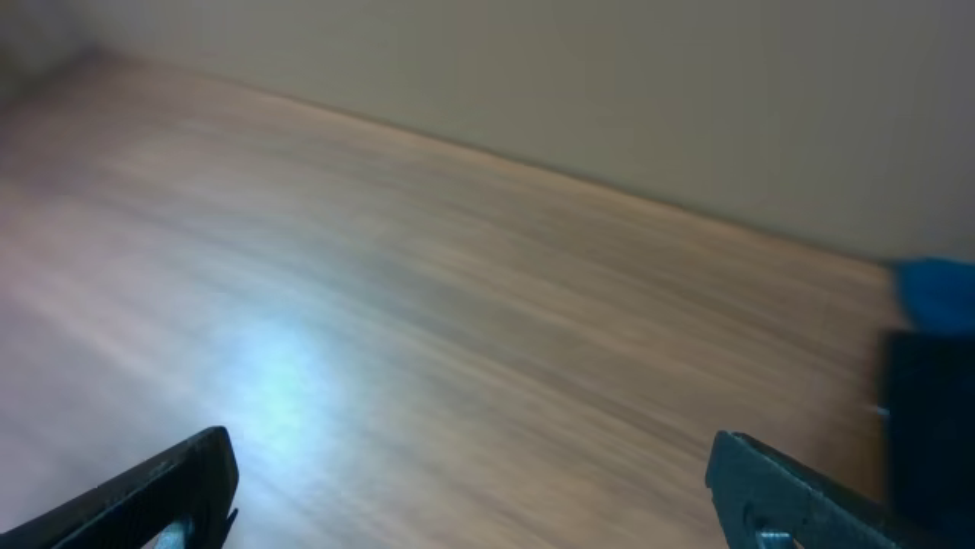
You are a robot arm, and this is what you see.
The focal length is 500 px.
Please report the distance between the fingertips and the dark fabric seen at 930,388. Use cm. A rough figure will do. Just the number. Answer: 40
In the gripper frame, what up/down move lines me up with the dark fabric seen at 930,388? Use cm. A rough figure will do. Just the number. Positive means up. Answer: -14
